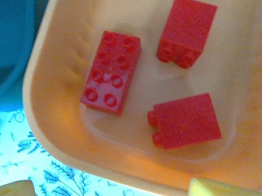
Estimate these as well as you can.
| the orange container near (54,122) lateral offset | 37 millimeters to the left. |
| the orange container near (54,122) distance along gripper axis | 65 millimeters. |
